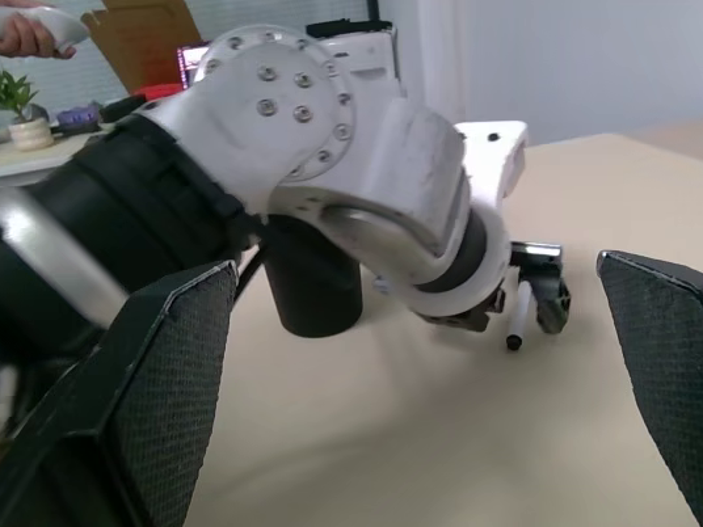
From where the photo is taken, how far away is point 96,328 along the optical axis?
0.146 m

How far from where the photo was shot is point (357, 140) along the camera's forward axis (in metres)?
0.172

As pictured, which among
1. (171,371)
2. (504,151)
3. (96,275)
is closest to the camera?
(171,371)

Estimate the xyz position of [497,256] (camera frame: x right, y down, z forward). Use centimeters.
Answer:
(6.6, -0.3, 23.0)

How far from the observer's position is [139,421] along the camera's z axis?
6.2 cm

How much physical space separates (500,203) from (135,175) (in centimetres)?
16.1

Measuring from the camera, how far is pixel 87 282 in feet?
0.471

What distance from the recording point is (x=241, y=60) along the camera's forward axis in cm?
16.3

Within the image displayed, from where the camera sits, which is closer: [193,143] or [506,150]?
[193,143]

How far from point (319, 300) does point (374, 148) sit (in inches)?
6.64

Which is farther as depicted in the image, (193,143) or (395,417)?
(395,417)

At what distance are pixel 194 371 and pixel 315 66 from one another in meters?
0.124

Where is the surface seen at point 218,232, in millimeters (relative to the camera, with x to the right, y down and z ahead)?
(-41, -10, 162)

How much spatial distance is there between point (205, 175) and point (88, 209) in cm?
3.4

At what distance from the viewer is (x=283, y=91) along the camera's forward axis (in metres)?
0.165

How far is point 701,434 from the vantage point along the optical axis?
70 mm

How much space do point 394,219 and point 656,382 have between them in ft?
0.351

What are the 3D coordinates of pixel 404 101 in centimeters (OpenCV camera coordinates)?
(1.9, -5.7, 18.0)

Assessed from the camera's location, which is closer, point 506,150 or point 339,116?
point 339,116

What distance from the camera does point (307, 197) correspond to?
0.562 feet

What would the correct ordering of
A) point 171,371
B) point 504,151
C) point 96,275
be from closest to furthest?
point 171,371 → point 96,275 → point 504,151

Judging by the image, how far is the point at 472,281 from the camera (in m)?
0.227

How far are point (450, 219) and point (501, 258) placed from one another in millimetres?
53
